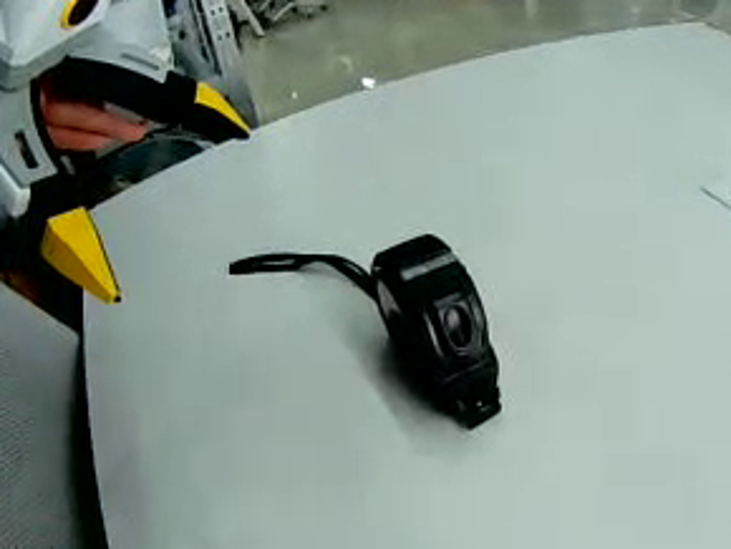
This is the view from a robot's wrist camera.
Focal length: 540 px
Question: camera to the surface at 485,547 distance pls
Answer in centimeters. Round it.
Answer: 24 cm.

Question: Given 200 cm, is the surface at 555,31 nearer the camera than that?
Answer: No.

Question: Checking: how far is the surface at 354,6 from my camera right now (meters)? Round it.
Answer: 4.36 m.

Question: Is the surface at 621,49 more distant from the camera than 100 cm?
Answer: No.

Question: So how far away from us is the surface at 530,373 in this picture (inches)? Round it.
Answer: 12 in.

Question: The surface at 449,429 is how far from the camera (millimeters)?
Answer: 296 mm.

